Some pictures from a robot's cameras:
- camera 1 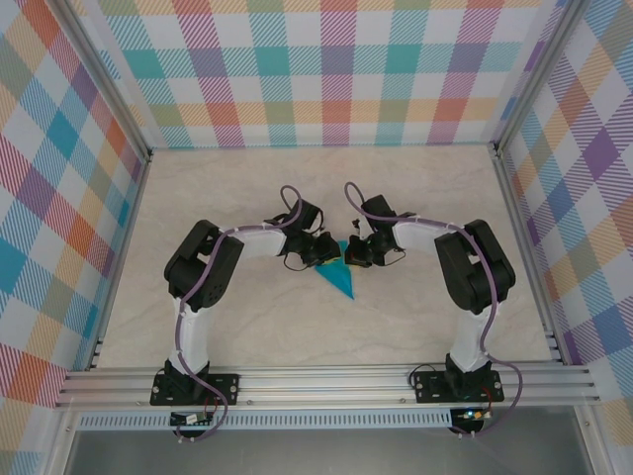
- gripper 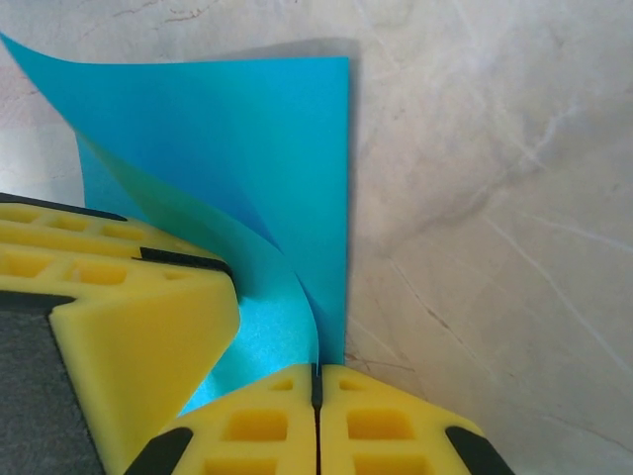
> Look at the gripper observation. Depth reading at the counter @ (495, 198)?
approx. 6.1 cm
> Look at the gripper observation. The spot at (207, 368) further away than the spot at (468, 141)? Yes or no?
yes
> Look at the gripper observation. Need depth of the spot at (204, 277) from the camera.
approx. 8.2 cm
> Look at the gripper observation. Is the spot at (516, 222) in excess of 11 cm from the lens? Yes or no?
no
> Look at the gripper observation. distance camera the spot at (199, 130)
approx. 8.6 cm
